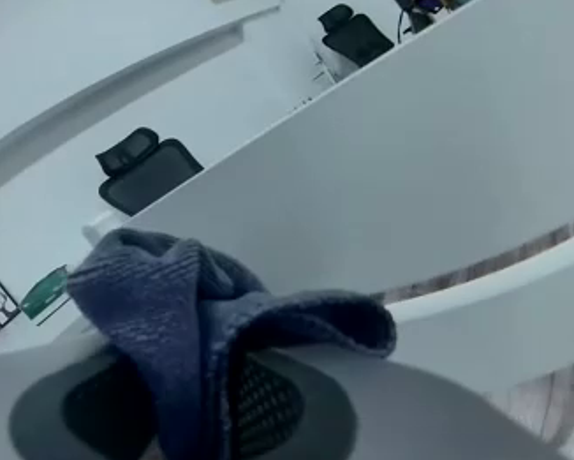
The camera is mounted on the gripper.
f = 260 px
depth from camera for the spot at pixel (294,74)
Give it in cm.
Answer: 221.5
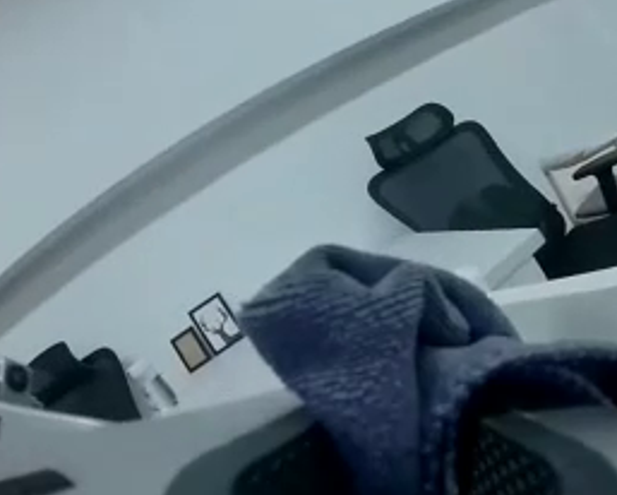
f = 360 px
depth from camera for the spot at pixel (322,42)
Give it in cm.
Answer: 127.0
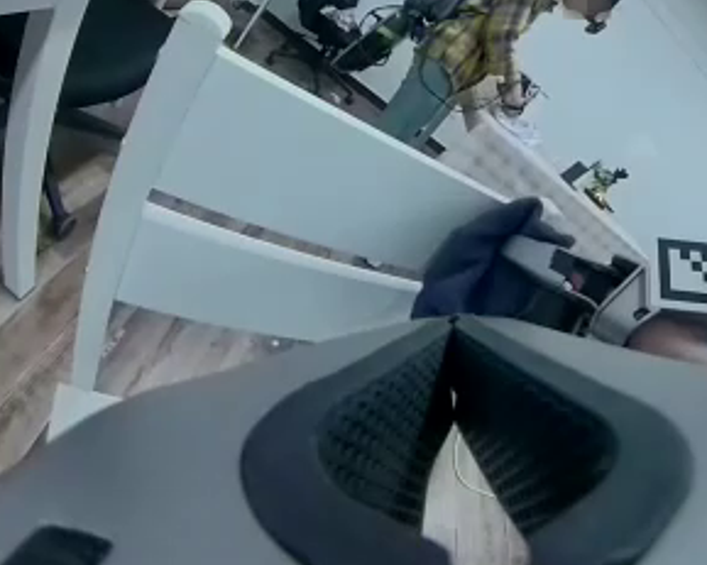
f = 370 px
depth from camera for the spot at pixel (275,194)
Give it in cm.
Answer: 24.5
